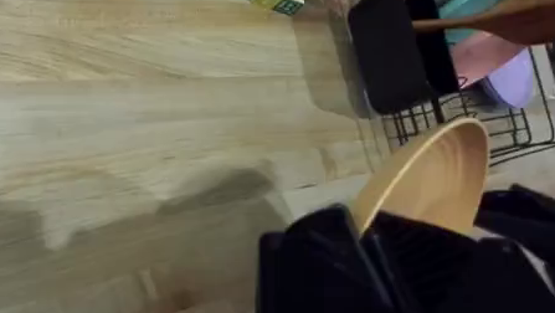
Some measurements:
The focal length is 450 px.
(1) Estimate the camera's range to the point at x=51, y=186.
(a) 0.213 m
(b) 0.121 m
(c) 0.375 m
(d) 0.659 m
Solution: c
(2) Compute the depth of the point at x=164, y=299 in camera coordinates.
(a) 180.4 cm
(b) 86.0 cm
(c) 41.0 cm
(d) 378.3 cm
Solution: c
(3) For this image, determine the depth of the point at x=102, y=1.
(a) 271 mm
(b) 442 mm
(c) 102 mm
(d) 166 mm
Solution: b
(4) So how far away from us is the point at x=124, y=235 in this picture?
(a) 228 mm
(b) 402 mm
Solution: b
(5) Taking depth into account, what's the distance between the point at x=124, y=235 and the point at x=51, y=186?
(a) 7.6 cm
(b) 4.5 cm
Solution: a
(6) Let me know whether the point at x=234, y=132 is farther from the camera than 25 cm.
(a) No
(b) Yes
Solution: b
